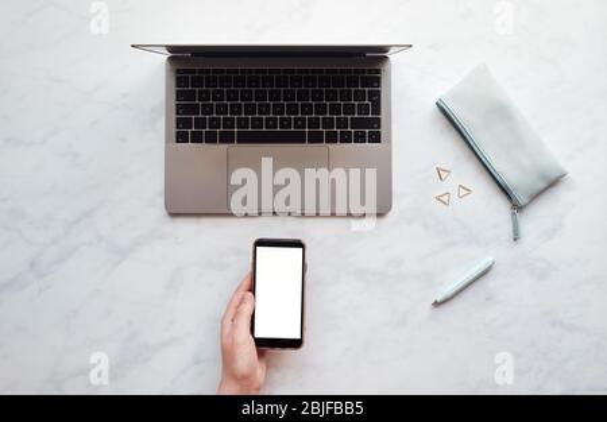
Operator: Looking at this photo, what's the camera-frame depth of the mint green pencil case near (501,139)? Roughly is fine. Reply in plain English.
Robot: The distance between the camera and the mint green pencil case near (501,139) comes out to 118 cm.
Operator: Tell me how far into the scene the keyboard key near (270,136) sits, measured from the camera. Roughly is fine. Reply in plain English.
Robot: From the lens, the keyboard key near (270,136) is about 118 cm away.
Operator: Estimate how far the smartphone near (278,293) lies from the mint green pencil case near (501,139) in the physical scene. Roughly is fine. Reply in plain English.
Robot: The Euclidean distance from the mint green pencil case near (501,139) to the smartphone near (278,293) measures 36 cm.
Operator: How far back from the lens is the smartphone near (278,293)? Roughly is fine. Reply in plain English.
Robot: From the lens, the smartphone near (278,293) is about 116 cm away.
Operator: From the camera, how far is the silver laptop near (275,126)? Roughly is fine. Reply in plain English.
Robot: The depth of the silver laptop near (275,126) is 118 cm.
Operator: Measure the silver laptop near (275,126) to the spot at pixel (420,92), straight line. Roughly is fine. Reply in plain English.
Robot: Taking depth into account, the silver laptop near (275,126) and the spot at pixel (420,92) are 20 cm apart.
